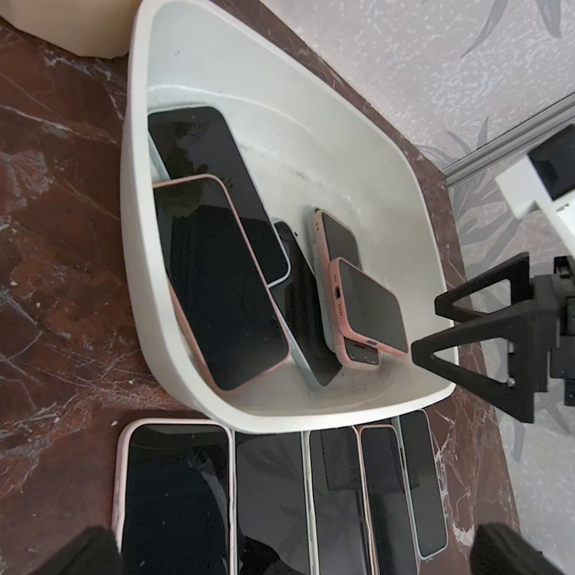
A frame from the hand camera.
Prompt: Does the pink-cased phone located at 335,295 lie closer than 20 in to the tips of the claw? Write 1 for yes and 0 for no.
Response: 1

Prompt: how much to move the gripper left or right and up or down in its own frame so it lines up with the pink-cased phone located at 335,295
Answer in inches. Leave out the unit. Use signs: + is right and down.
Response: [1.5, 1.5]

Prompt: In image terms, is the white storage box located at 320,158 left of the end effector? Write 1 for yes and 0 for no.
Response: 0

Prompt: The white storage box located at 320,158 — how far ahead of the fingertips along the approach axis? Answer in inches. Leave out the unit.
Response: 15.6

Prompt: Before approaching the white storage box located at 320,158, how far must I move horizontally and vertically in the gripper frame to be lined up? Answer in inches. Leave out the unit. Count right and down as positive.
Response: [1.2, -2.4]

